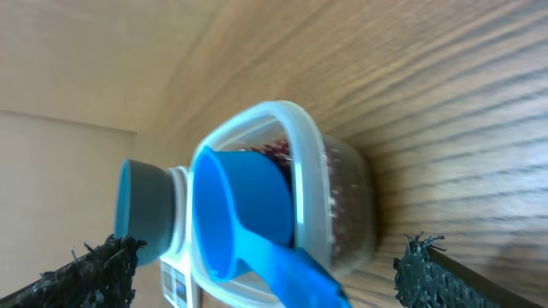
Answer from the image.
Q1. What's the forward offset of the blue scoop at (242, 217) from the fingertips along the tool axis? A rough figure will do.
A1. 0.05 meters

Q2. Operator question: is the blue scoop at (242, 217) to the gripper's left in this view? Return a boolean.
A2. true

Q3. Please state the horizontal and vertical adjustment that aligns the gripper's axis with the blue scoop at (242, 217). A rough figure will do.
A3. 0.02 meters to the left, then 0.02 meters down

